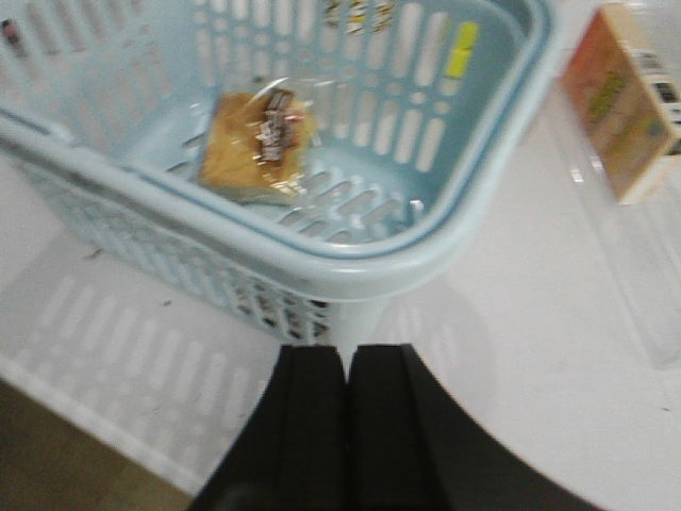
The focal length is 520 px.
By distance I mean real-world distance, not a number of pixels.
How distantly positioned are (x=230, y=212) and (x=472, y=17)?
0.20m

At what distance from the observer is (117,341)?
0.37m

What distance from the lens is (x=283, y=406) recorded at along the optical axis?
9.0cm

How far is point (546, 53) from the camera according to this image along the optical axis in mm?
263

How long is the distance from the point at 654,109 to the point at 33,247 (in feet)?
1.58

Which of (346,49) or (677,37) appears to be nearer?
(346,49)

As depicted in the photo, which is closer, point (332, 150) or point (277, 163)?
point (277, 163)

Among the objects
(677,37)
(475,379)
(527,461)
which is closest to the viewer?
(527,461)

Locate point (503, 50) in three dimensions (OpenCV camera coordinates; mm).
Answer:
(95, -110, 302)

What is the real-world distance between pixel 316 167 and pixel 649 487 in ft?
1.08

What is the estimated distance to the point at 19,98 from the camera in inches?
13.45

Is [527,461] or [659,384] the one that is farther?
[659,384]

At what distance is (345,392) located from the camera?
97 mm

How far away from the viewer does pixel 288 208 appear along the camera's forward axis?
43.0 centimetres

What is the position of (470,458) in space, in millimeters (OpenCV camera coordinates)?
(18, 29, 72)

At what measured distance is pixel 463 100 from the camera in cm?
35.2

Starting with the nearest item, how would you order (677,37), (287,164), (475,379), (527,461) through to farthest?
(527,461)
(475,379)
(287,164)
(677,37)

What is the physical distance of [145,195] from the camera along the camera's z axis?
0.21 meters

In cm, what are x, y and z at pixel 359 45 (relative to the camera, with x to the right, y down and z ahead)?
(1.5, -13.8, 36.7)

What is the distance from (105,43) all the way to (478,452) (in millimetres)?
405

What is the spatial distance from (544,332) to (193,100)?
0.36m

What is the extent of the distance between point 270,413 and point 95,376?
0.32 metres

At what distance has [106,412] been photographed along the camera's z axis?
34.6 centimetres
